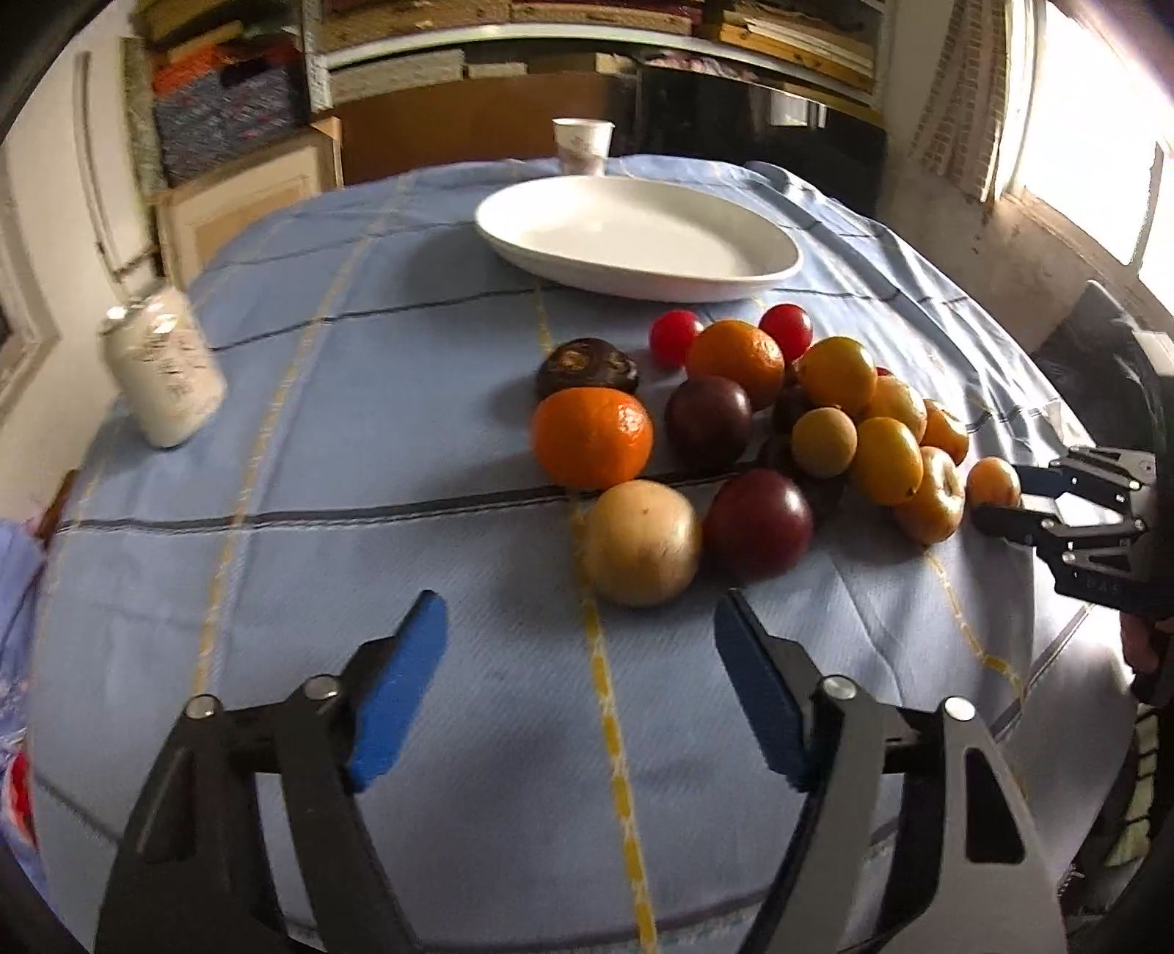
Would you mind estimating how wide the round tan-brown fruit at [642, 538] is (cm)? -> 3.9 centimetres
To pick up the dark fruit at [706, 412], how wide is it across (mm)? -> 36 millimetres
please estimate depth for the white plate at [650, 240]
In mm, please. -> 344 millimetres
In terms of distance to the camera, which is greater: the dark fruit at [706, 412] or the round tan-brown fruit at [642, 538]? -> The dark fruit
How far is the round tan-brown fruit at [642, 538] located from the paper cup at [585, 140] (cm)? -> 51.6 centimetres
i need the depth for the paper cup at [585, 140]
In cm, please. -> 42.7 centimetres
